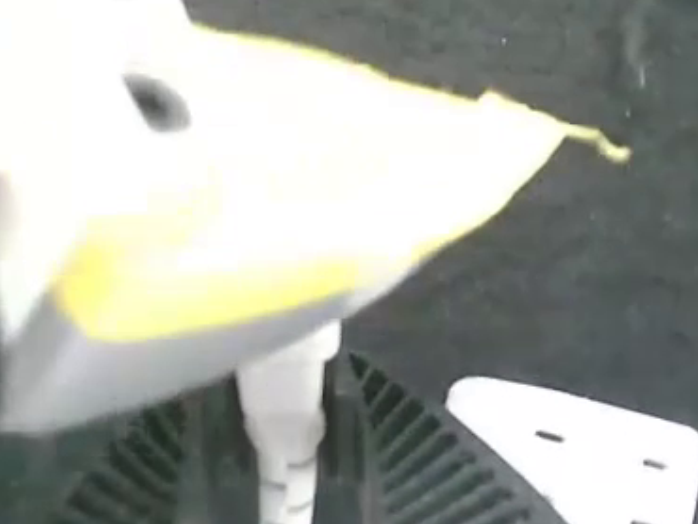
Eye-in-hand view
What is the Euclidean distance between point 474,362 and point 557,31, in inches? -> 3.2
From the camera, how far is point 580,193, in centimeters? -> 19.6
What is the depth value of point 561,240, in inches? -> 7.6
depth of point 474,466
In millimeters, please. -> 98
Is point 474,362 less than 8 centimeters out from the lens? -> No
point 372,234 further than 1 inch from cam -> Yes
